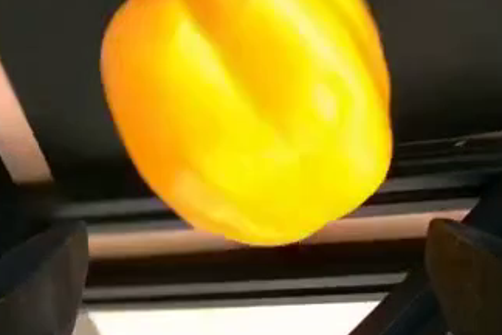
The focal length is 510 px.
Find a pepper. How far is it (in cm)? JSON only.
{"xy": [247, 76], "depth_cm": 13.0}
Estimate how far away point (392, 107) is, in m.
0.198
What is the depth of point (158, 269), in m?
0.258
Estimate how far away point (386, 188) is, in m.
0.208
